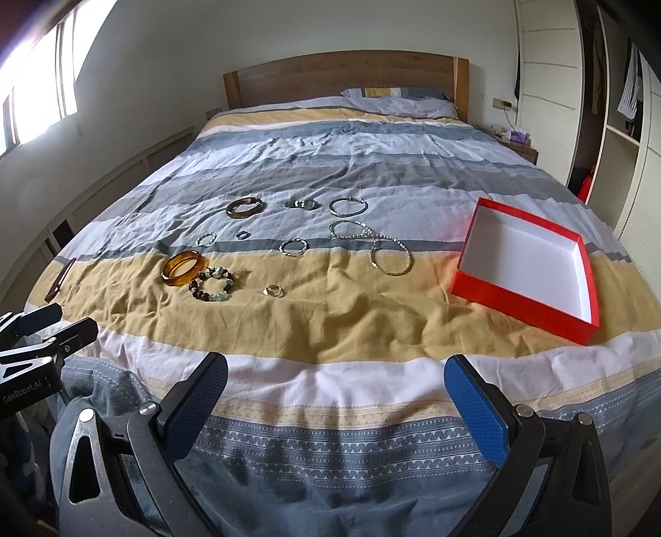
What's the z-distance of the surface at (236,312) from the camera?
Roughly 265mm
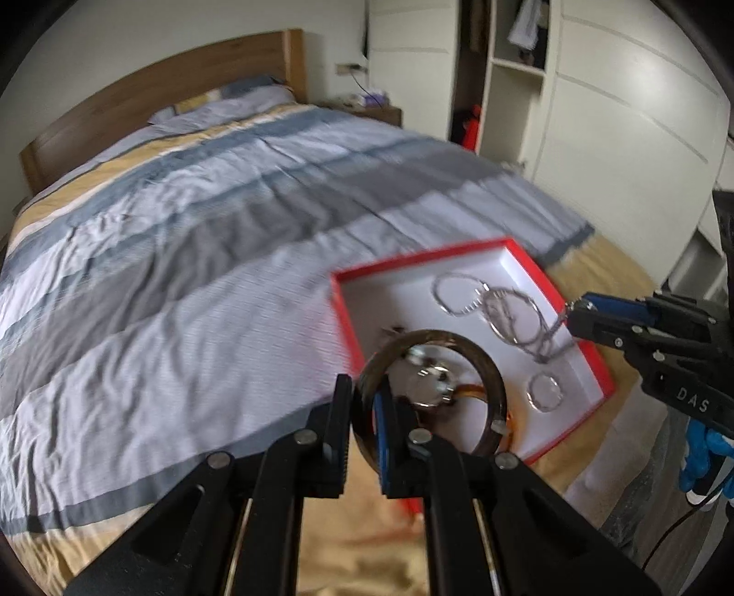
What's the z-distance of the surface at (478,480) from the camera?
Roughly 64mm
